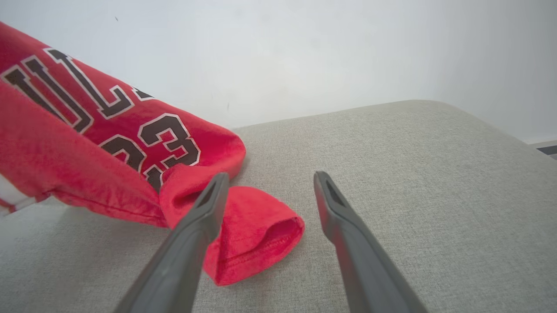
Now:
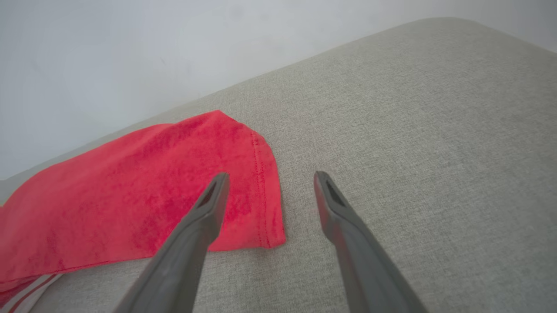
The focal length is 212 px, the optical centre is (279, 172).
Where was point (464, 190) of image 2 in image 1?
[424, 201]
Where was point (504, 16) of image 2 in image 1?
[485, 107]
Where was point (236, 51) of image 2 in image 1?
[269, 100]
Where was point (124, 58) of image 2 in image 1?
[182, 88]
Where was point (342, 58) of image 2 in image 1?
[351, 116]
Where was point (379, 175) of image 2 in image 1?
[369, 187]
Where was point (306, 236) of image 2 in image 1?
[315, 216]
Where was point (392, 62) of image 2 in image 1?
[387, 123]
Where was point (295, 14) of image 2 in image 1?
[319, 82]
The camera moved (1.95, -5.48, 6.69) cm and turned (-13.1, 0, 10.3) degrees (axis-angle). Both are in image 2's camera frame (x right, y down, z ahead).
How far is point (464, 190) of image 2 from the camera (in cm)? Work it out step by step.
Match in image 1: (424, 201)
Lens distortion: small
Corrected for the turn = (424, 201) rotated by (13.1, 0, -10.3) degrees = (424, 126)
Shift in y = 126 - 190 = -64 px
Pixels from centre = 126 - 172 = -46 px
Depth = (focal length * move down - pixels from centre * move ahead) / shift = (212 * (-5.48) - (-46) * 6.69) / (-64) = (-1161.76 - (-307.74)) / (-64) = -854.02 / (-64) = 13.3 cm
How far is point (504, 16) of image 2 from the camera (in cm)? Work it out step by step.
Match in image 1: (485, 107)
Lens distortion: too large to triangulate
Depth ≈ 43.2 cm
